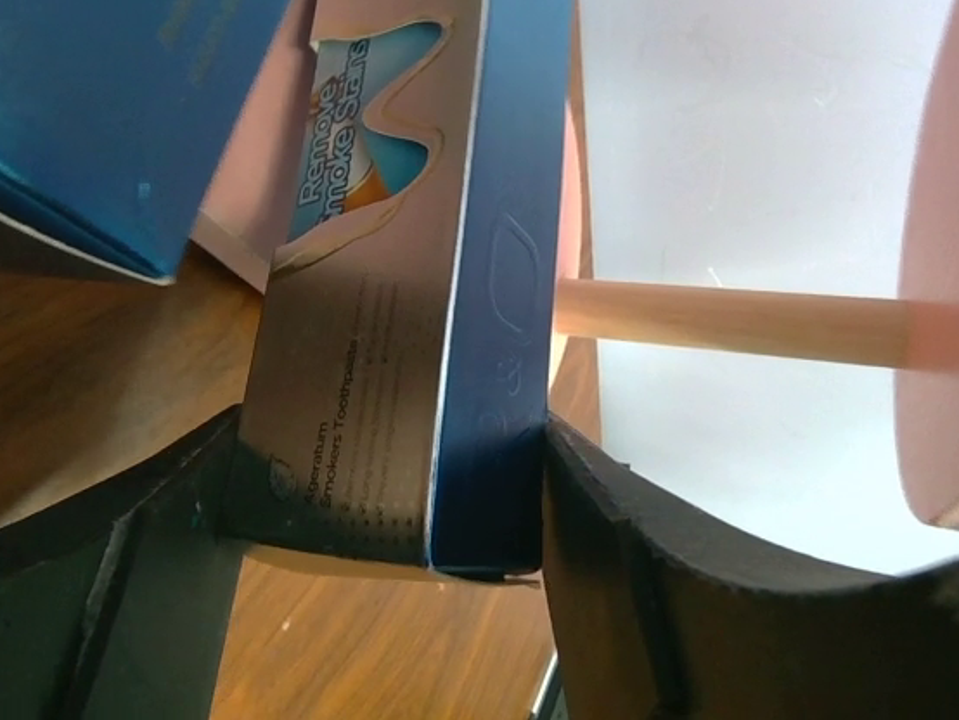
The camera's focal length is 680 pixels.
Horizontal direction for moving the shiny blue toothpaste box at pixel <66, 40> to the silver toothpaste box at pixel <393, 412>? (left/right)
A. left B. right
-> B.
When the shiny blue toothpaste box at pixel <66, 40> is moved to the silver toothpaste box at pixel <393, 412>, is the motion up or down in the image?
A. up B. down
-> B.
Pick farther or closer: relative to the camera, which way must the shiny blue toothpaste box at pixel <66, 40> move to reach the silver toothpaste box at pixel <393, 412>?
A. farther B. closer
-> A.
